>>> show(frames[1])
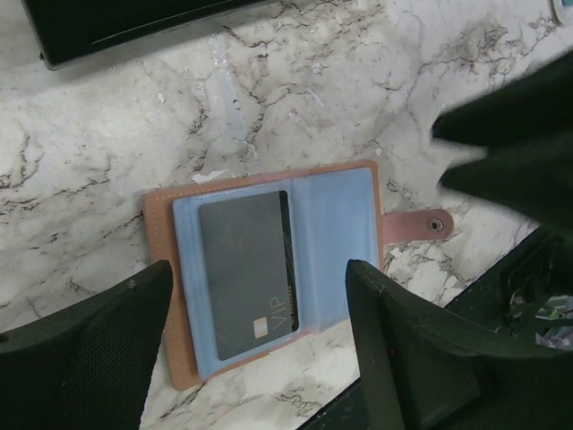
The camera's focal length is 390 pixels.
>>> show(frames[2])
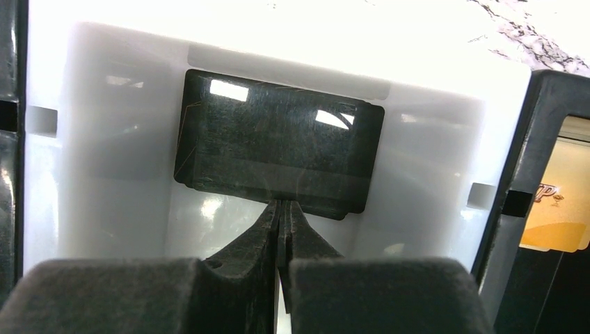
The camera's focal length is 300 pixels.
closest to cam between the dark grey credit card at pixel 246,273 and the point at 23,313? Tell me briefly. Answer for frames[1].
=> The point at 23,313.
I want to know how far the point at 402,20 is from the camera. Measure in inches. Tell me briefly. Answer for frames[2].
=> That's 5.6 inches.
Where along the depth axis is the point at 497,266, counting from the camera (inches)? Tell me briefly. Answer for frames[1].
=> Approximately 15.1 inches.
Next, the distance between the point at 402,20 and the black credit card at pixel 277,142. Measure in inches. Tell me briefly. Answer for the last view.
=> Around 3.2 inches.
